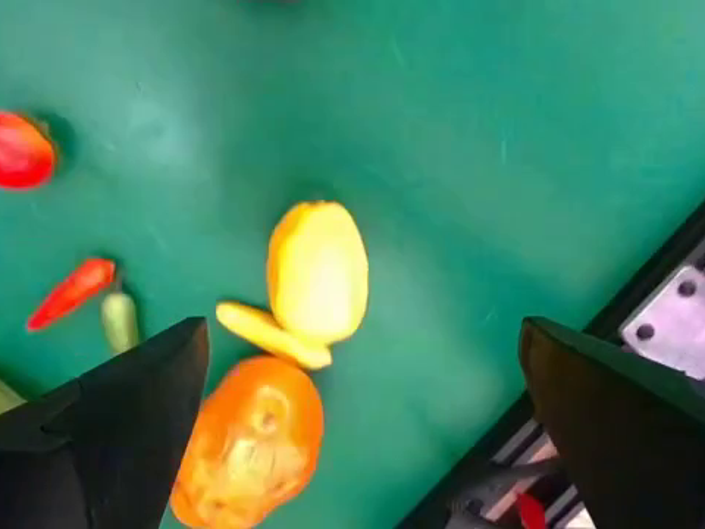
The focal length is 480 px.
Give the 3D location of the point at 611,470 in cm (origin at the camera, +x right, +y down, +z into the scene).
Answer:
(4.5, 3.5, 8.4)

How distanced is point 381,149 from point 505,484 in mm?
201

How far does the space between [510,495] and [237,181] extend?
0.237 meters

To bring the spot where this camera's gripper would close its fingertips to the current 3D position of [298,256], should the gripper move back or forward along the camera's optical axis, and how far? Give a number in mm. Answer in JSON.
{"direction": "forward", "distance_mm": 101}

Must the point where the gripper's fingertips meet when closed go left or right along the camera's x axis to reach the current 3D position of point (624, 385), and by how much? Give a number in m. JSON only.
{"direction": "right", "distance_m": 0.039}

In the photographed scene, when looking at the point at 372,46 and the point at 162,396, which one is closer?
the point at 162,396

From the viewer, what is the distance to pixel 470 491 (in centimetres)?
28.2

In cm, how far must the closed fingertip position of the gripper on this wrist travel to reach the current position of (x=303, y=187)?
14.4

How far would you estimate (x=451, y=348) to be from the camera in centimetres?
27.3

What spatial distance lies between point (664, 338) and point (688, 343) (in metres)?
0.012

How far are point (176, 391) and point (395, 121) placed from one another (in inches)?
7.15

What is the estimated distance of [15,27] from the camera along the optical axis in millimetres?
205

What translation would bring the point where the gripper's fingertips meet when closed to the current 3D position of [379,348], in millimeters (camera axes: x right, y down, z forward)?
(9, 29, 159)

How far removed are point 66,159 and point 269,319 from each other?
12.6cm

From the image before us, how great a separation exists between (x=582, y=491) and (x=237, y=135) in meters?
0.198

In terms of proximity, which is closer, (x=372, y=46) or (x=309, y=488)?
(x=372, y=46)

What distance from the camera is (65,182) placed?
22.6 centimetres

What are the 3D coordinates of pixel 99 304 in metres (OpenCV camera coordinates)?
(-0.134, 0.021, 0.246)

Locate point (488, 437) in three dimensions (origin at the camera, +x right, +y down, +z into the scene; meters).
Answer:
(0.081, 0.103, 0.290)

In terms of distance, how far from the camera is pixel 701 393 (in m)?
0.074

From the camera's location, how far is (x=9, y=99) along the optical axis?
0.213 meters

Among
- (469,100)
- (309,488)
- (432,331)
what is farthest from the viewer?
(309,488)

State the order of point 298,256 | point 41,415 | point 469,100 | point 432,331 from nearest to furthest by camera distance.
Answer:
1. point 41,415
2. point 298,256
3. point 469,100
4. point 432,331

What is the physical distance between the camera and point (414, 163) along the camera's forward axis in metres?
0.240

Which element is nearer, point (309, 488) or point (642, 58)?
point (642, 58)

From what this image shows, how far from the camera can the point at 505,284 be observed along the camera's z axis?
0.264 metres

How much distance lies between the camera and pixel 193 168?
23.0 centimetres
